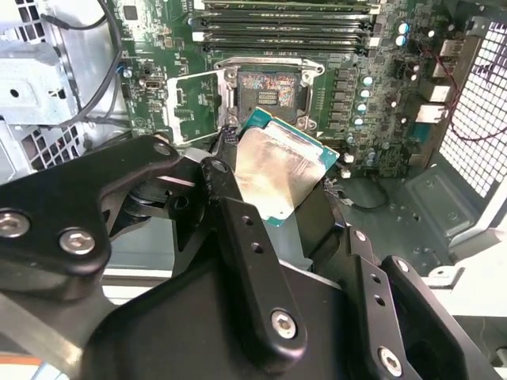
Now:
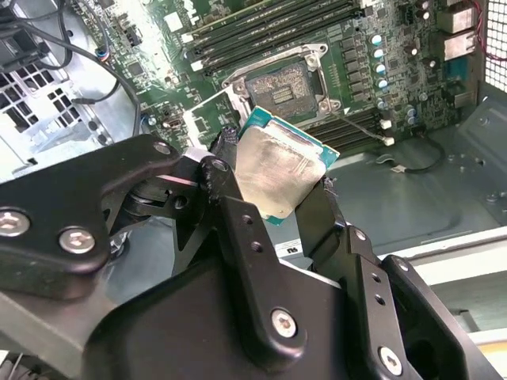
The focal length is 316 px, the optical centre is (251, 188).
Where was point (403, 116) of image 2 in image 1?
[364, 156]
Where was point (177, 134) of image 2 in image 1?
[149, 97]
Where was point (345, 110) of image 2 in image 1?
[318, 133]
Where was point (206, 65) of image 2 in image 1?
[206, 39]
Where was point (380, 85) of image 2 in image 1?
[356, 122]
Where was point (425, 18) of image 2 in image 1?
[412, 79]
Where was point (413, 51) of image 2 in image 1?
[393, 104]
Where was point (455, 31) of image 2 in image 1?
[432, 100]
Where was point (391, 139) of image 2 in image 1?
[348, 173]
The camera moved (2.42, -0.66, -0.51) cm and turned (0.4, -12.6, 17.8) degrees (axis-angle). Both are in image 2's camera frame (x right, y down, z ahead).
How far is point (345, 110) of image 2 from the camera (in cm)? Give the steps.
Same point in image 1: (318, 133)
Lens distortion: small
Without the rotation = (318, 133) rotated by (-0.4, 12.6, -17.8) degrees = (372, 101)
Shift in x = 372 − 345 = 27 px
Pixels from centre = 372 − 251 = 121 px
Depth = (focal length × move right − pixels from centre × move ahead) ÷ shift = (316 × 2.42 − 121 × (-0.51)) ÷ 27 = (764.72 − (-61.71)) ÷ 27 = 826.43 ÷ 27 = 30.6 cm
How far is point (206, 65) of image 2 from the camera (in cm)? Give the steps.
Same point in image 1: (206, 39)
Lens distortion: small
Without the rotation = (206, 39) rotated by (-0.4, 12.6, -17.8) degrees = (233, 55)
Shift in x = 233 − 206 = 27 px
Pixels from centre = 233 − 251 = -18 px
Depth = (focal length × move right − pixels from centre × move ahead) ÷ shift = (316 × 2.42 − (-18) × (-0.51)) ÷ 27 = (764.72 − 9.18) ÷ 27 = 755.54 ÷ 27 = 28.0 cm
